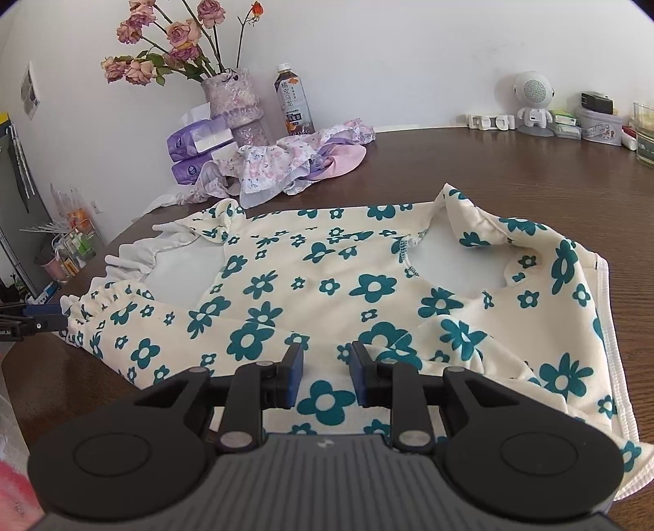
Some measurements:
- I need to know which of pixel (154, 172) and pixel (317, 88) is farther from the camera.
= pixel (154, 172)
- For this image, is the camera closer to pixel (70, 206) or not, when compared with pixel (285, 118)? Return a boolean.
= false
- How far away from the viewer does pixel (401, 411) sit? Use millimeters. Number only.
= 67
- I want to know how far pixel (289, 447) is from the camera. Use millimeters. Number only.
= 54
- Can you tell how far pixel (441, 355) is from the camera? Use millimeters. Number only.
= 151
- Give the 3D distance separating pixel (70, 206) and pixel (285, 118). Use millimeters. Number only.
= 1744
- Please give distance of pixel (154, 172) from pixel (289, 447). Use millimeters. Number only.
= 1245
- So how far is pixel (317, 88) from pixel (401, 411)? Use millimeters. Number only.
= 737
